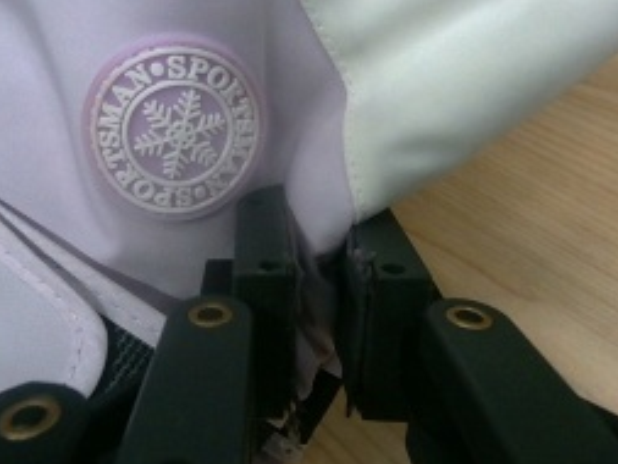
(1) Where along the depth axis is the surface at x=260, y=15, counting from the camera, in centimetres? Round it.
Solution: 9 centimetres
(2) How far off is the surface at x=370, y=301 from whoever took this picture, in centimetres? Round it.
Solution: 8 centimetres
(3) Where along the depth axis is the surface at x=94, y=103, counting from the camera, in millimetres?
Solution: 87 millimetres
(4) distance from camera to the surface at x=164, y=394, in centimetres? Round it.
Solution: 6 centimetres
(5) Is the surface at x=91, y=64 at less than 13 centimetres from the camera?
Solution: yes
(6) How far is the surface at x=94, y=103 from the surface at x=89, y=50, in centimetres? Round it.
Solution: 1 centimetre
